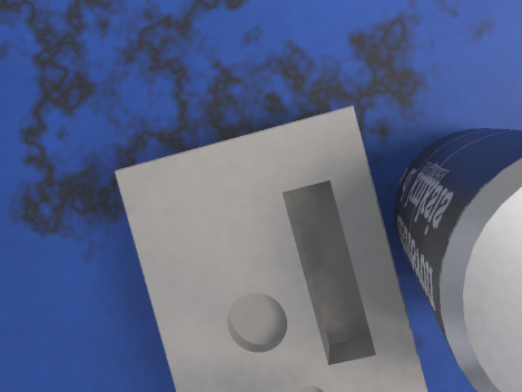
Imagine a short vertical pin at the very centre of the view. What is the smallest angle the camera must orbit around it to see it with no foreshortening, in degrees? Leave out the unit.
80
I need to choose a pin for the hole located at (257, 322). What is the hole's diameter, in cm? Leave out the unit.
2
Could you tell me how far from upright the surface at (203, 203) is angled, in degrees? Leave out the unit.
90
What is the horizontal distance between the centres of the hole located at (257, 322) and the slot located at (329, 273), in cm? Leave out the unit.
3
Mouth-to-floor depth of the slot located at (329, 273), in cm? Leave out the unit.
2
